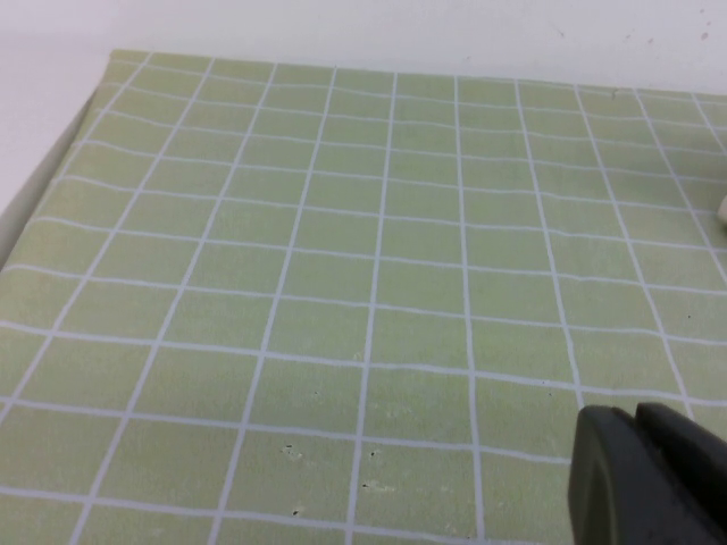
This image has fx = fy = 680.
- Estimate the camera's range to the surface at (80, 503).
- About 267 mm
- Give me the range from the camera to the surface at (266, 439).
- About 294 mm
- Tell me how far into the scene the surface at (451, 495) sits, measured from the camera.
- About 278 mm
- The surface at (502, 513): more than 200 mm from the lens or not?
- Yes
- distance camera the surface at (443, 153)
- About 492 mm
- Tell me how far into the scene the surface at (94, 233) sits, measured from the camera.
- About 398 mm
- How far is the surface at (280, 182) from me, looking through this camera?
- About 452 mm
